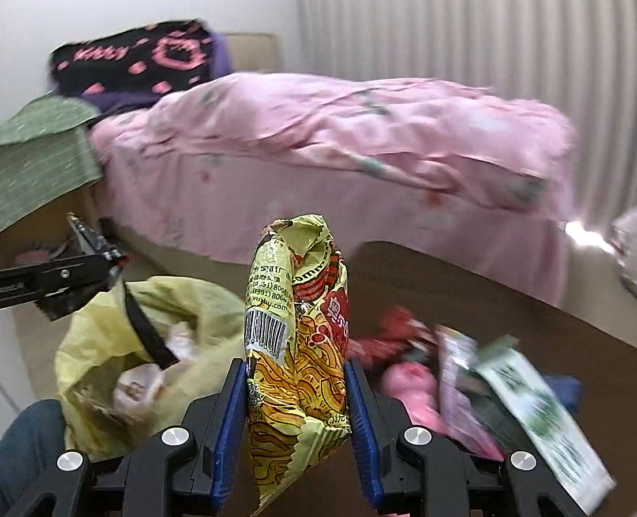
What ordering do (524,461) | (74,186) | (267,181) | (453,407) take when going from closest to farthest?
(524,461), (453,407), (267,181), (74,186)

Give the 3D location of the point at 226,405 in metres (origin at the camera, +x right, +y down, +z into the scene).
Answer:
(-0.024, 0.039, 0.087)

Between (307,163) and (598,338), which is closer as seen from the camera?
(598,338)

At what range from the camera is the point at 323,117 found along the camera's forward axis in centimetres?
66.7

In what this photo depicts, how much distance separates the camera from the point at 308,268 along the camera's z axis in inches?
5.91

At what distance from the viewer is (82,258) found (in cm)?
19.4

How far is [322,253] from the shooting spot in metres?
0.16

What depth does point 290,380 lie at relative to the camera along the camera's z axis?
0.11 meters

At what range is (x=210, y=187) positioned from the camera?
2.861ft

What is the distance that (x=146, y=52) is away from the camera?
1.58 metres

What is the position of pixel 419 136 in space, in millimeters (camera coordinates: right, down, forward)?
(154, -186, 505)

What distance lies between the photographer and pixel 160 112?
0.94m

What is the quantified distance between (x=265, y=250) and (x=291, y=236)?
1.6 cm

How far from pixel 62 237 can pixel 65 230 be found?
4.0cm

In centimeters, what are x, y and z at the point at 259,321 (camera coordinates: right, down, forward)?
(-2.1, 2.3, 12.5)

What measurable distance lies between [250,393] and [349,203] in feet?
1.73

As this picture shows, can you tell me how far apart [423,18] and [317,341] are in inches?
97.65

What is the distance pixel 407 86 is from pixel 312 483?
1.17 metres

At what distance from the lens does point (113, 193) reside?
1407 mm

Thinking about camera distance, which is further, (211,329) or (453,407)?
(211,329)

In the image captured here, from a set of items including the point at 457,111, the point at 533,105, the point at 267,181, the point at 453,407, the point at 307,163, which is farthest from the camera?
the point at 533,105

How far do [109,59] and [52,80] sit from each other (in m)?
0.33

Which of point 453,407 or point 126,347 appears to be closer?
point 453,407
